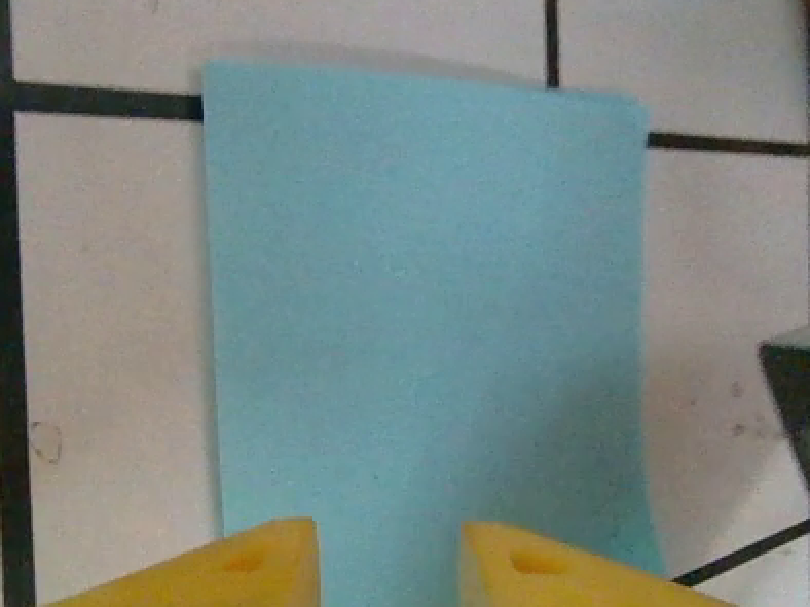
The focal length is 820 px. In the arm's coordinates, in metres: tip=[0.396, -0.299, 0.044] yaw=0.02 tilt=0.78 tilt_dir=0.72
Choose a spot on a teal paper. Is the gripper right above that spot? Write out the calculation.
Teal paper: at (426, 241)
Where the gripper would land: (246, 493)
Gap right in the picture ≈ 0.034 m
Gap up in the picture ≈ 0.038 m
Picture right, in the arm's axes = (cos(yaw), sin(yaw)) = (cos(0.02), sin(0.02)) = (1.000, 0.020)
Picture up, in the arm's axes = (-sin(yaw), cos(yaw)) = (-0.020, 1.000)
Move = gap right · picture right + gap up · picture up = 0.034 · (1.000, 0.020) + 0.038 · (-0.020, 1.000) = (0.033, 0.039) m
Goal = tip + move = (0.396, -0.299) + (0.033, 0.039) = (0.429, -0.260) m
Length of the move = √(0.033² + 0.039²) = 0.051 m
Lined up (within 0.02 m)? 0.051 ≥ 0.02, so no
